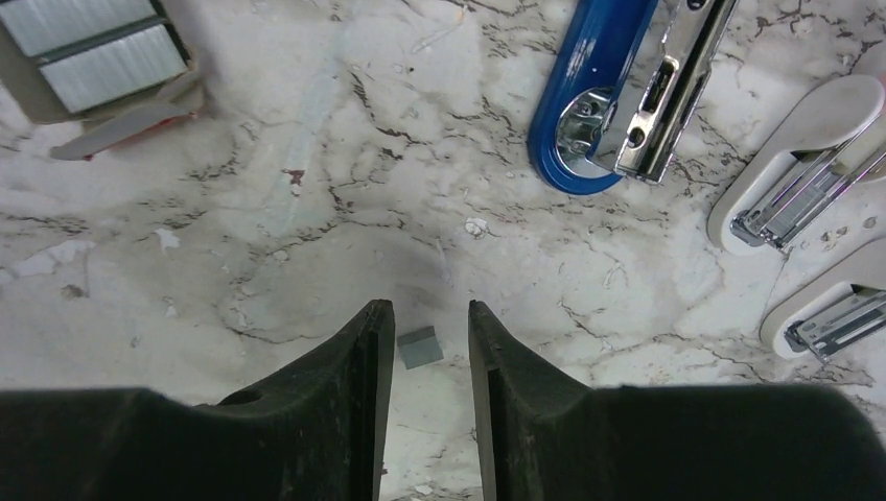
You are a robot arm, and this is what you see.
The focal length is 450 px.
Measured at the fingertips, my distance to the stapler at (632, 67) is 4 inches.
